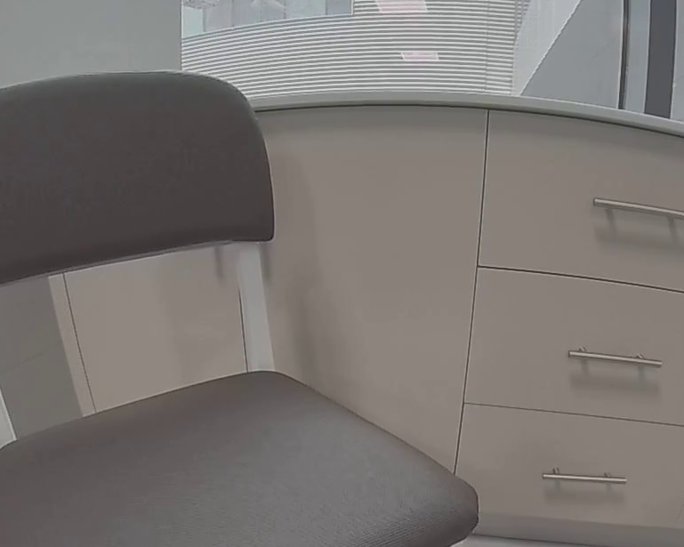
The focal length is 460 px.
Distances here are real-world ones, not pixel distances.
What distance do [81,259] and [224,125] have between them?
0.21 meters

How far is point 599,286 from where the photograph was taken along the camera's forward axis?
637 mm

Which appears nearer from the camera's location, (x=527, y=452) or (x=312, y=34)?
(x=527, y=452)

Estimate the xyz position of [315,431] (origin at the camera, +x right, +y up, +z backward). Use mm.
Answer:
(-26, -143, -408)

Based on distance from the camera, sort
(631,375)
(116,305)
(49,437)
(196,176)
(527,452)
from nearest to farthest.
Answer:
(49,437) < (196,176) < (631,375) < (527,452) < (116,305)

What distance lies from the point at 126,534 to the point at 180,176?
0.37m

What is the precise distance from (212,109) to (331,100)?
0.19 m

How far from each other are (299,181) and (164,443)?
1.446 feet

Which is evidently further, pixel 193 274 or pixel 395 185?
pixel 193 274

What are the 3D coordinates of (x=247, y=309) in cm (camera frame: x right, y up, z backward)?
(-12.1, -4.3, -59.8)

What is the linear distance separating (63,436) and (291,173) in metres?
0.47

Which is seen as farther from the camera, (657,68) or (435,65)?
(435,65)

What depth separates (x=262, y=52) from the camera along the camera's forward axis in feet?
4.17

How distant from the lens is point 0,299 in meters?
0.73

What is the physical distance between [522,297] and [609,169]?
0.22 metres

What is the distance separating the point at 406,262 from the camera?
0.70m

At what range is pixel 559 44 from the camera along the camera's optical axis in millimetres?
1100

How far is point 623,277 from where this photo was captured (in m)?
0.63

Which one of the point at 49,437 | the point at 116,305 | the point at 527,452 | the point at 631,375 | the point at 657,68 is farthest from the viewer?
the point at 657,68

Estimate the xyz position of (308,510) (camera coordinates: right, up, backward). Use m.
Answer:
(-0.026, -0.163, -0.294)

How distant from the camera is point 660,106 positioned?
93.4cm

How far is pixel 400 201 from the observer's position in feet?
2.25

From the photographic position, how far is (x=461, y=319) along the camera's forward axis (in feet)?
2.28
